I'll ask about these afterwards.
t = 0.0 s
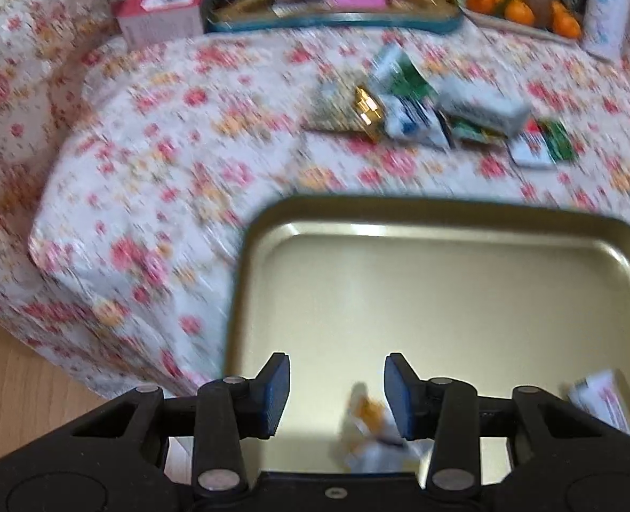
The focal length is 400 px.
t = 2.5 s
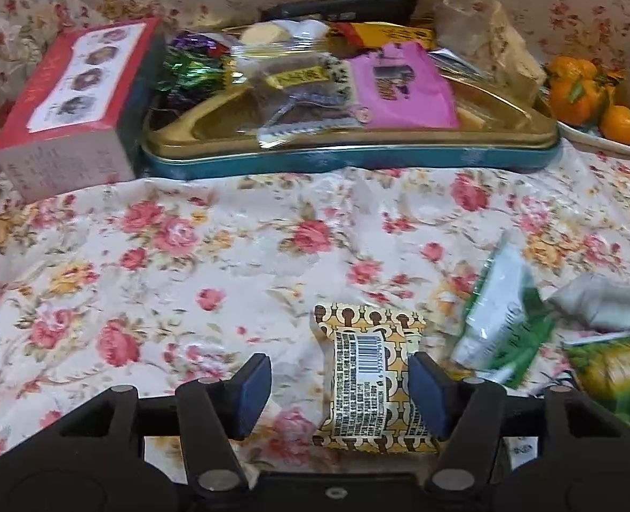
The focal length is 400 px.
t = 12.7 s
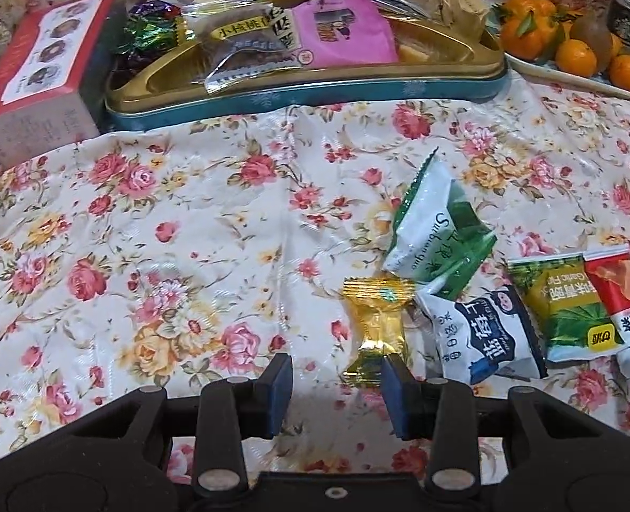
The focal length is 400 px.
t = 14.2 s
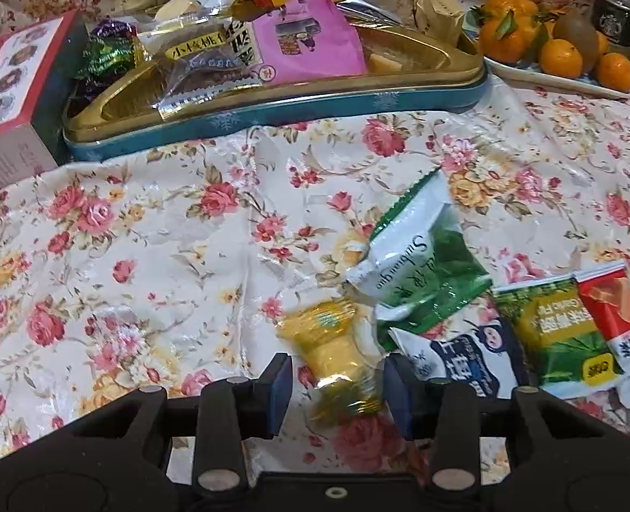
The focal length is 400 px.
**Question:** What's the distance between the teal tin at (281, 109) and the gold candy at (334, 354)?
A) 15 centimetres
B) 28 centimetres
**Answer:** A

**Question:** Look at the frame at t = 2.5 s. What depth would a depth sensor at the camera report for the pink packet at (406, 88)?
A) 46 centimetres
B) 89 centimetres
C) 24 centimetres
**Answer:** C

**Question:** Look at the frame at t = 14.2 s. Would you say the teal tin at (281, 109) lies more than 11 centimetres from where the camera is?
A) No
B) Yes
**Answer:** B

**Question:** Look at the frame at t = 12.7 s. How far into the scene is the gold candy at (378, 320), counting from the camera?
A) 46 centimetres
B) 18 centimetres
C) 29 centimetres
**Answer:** B

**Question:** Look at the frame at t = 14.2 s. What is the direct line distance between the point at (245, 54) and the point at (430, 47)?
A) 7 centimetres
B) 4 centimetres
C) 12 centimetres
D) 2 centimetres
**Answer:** C

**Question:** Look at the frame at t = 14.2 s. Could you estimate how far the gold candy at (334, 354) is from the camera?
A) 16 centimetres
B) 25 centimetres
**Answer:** A

